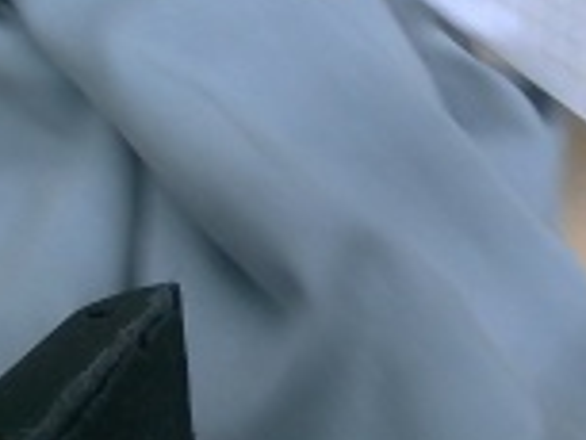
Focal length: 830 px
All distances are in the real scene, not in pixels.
I'd like to know the distance between pixel 9,254 and pixel 327,74. Answer: 84 millimeters
What's the distance to pixel 132,212 from the camera position? Answer: 197 millimeters
Tell me the distance between the camera and pixel 427,124. Answer: 180 millimeters
Where along the depth axis is pixel 9,254, counting from the camera? Answer: 203 millimeters
